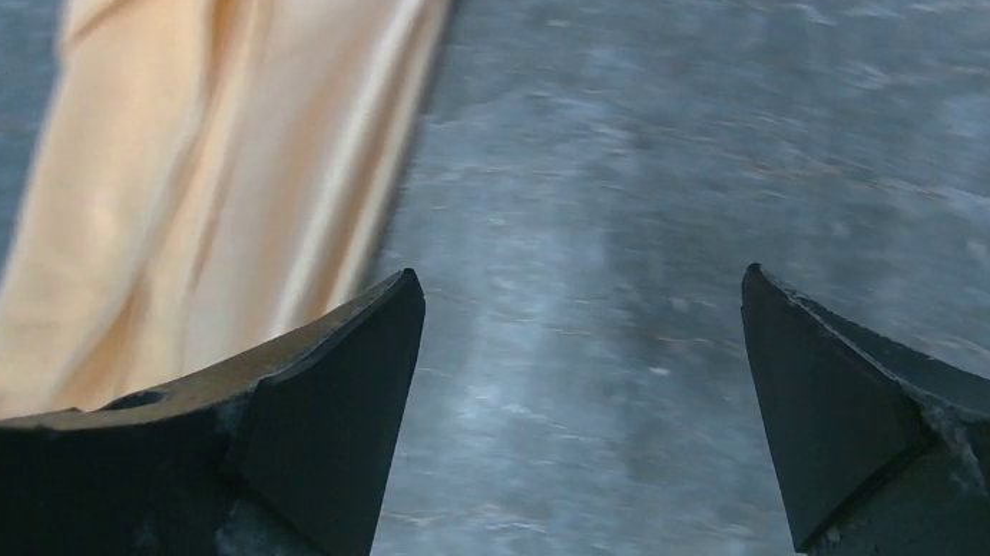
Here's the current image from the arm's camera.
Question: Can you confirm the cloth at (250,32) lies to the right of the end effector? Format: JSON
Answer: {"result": false}

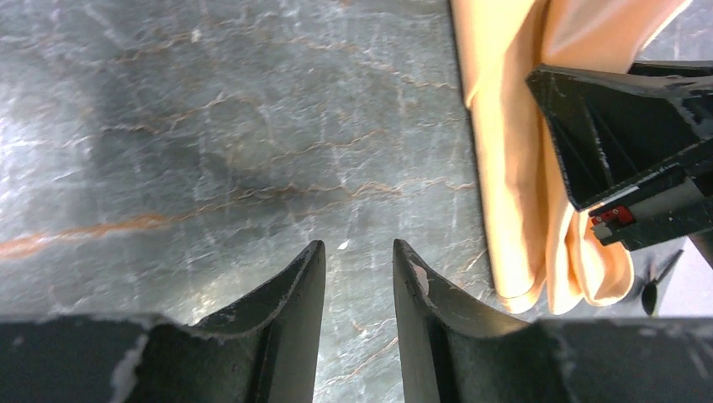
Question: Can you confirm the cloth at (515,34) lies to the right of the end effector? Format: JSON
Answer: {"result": true}

